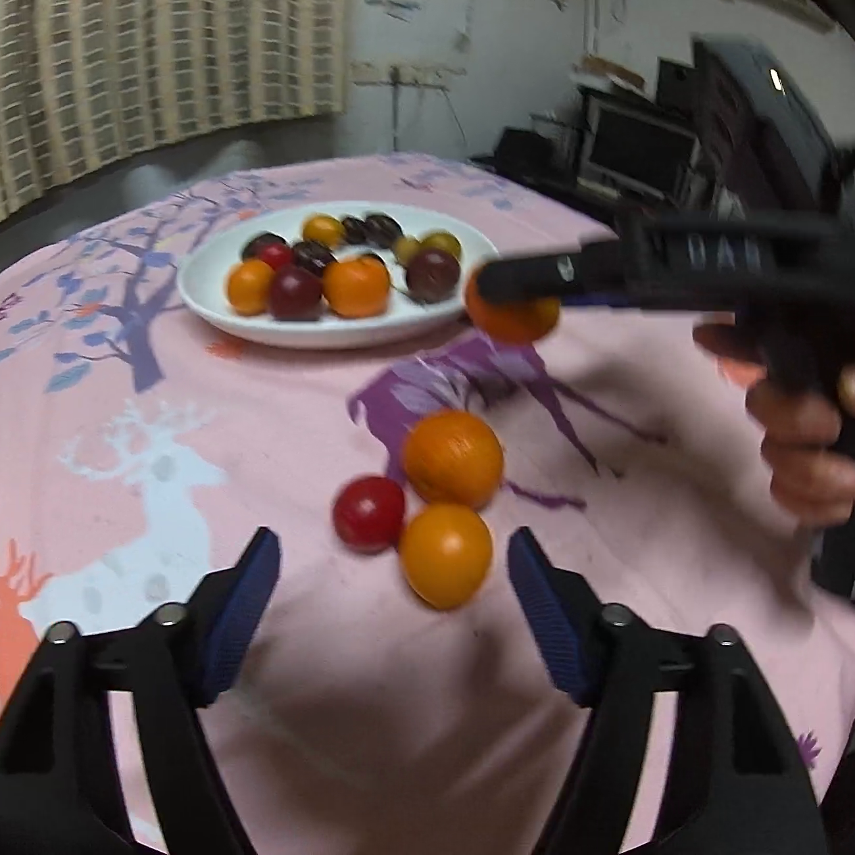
[INFO] the red tomato at pixel (370, 506) - width: 0.028 meters.
[INFO] estimated depth of the white plate: 0.295 meters.
[INFO] the dark cherry at pixel (293, 289) distance from lens: 0.237 meters.
